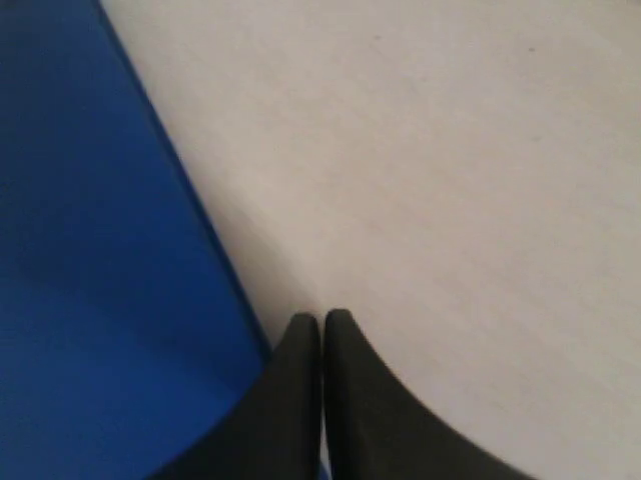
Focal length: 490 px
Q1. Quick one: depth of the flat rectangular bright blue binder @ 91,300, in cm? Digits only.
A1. 12.8

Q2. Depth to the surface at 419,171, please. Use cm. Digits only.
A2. 12.3

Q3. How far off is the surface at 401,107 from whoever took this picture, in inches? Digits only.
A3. 4.9

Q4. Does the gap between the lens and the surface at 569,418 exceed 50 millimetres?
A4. Yes.

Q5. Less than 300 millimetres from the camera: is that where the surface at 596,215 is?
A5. Yes.

